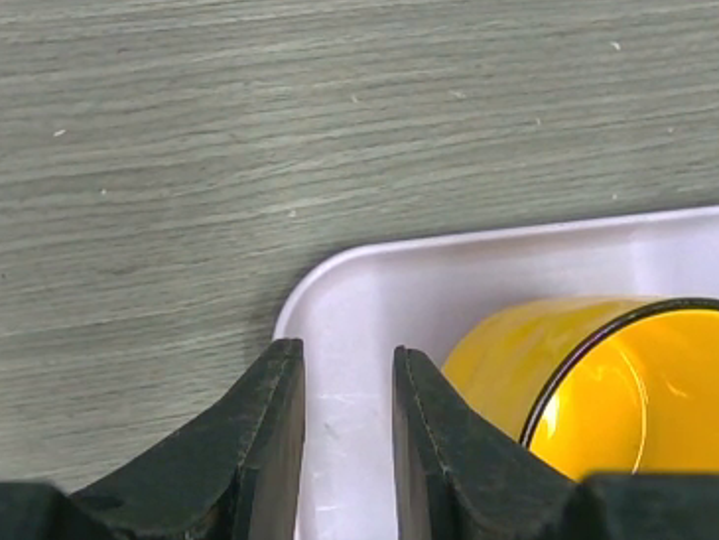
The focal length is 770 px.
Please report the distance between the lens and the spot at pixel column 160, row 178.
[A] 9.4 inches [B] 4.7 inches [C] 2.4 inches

A

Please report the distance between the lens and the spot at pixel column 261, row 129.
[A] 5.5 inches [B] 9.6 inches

B

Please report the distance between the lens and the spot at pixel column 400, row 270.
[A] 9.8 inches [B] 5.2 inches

A

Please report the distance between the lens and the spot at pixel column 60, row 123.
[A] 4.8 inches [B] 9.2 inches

B

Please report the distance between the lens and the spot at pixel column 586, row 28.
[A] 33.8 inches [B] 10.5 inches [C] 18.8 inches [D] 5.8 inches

B

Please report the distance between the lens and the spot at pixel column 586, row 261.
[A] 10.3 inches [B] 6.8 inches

A

